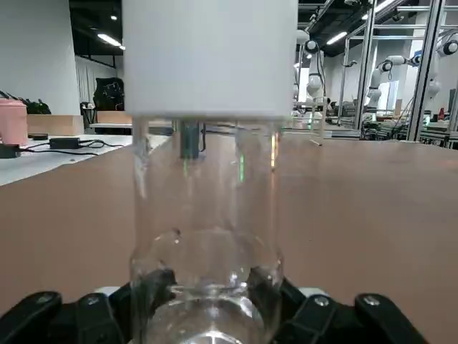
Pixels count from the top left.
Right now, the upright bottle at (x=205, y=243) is 0.072 metres from the gripper tips.
